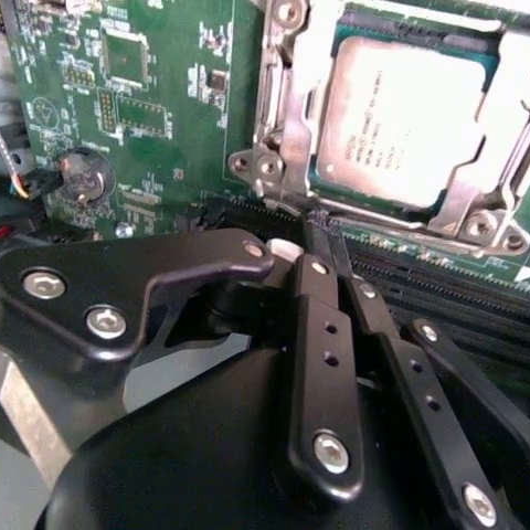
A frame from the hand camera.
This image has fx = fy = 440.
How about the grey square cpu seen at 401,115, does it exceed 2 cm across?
yes

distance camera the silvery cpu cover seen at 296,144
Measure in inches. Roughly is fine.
5

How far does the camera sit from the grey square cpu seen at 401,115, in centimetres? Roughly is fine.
12

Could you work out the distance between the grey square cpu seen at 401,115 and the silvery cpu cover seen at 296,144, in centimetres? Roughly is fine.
3

